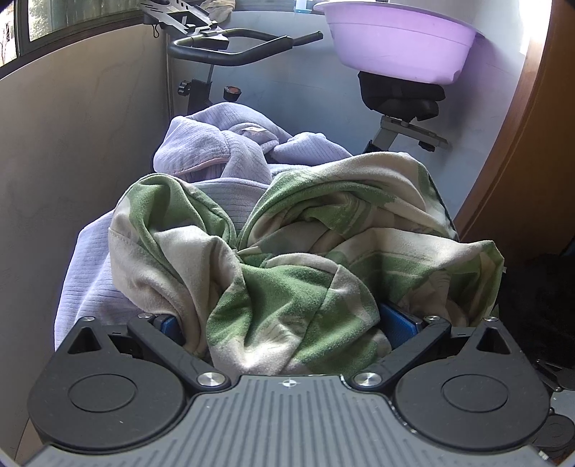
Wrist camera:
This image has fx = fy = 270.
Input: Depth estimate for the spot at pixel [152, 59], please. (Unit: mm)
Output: I'd say 850 mm.
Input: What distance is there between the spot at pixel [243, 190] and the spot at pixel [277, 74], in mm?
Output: Somewhere around 940 mm.
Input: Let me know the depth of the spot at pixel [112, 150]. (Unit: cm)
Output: 86.0 cm from the camera.
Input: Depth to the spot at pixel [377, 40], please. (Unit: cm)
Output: That's 44.9 cm.
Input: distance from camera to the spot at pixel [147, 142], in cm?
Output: 103.3 cm from the camera.
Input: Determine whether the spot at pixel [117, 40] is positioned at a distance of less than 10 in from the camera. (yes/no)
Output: No
